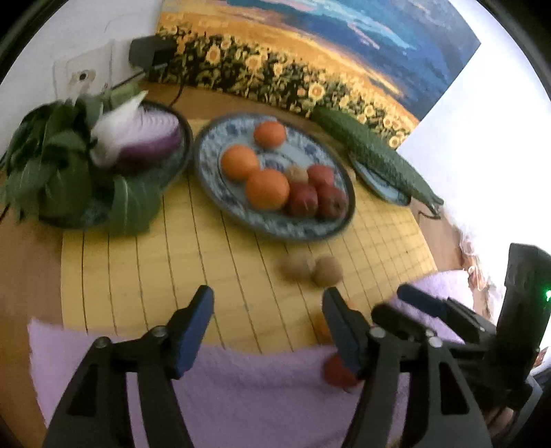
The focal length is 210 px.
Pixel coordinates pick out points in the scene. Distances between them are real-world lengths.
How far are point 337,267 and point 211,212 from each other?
0.368 ft

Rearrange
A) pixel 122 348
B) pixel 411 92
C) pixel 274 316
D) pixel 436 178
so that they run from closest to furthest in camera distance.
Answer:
pixel 122 348, pixel 274 316, pixel 411 92, pixel 436 178

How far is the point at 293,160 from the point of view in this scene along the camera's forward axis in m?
0.234

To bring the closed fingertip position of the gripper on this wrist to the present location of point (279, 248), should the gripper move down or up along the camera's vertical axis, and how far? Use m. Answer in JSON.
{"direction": "up", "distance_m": 0.024}

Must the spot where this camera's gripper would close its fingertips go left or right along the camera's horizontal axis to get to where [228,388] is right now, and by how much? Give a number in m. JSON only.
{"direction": "left", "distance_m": 0.024}

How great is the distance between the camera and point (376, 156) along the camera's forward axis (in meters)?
0.260

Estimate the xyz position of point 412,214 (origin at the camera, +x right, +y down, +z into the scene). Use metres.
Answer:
(0.270, -0.038, 0.320)

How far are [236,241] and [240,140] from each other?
0.397 feet

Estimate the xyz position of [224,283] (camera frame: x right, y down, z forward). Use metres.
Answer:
(-0.030, 0.035, 0.147)

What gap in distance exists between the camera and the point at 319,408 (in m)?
0.114

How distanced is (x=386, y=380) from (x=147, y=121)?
20.0cm

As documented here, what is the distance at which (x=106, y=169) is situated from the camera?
0.376 feet

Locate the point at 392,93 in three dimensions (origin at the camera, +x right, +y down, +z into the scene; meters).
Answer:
(0.221, -0.248, 0.258)

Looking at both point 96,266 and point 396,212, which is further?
point 396,212

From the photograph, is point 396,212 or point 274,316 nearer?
point 274,316

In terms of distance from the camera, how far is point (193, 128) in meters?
0.210

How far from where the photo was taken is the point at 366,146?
0.255m

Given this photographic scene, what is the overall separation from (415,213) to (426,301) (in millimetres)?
239

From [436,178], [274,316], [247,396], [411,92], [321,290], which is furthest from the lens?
[436,178]

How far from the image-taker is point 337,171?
24.2 cm

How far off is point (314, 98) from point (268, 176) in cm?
23.7

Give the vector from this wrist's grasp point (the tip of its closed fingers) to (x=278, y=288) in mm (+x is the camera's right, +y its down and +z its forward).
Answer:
(10, 7, 29)

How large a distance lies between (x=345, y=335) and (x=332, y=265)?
8.5 cm

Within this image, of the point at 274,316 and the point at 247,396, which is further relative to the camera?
the point at 274,316

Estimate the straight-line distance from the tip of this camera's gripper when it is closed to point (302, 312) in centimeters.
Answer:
4.7

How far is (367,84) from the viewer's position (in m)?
0.255

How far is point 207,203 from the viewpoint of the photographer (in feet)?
0.567
